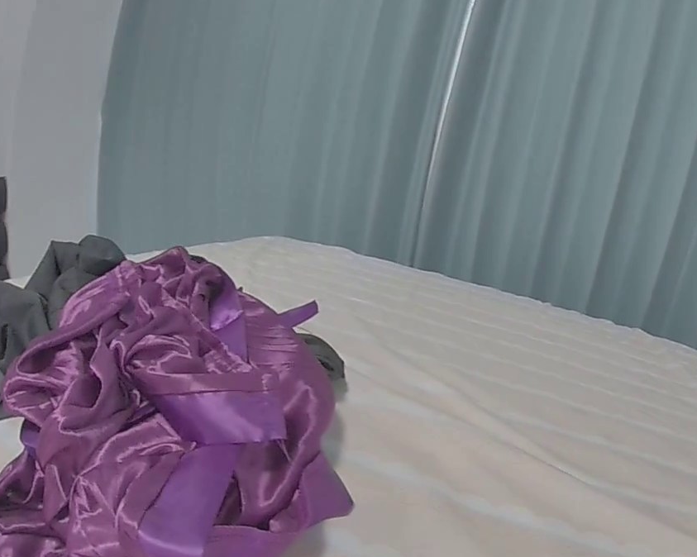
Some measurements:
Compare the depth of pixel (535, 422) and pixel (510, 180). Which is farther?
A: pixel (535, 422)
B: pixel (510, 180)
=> B
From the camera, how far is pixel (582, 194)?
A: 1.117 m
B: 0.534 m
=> A
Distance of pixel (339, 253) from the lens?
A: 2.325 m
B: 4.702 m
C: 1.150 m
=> C
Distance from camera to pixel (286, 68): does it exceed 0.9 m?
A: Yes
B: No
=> A
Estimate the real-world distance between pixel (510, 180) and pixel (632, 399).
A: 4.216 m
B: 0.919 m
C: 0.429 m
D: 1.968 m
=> B
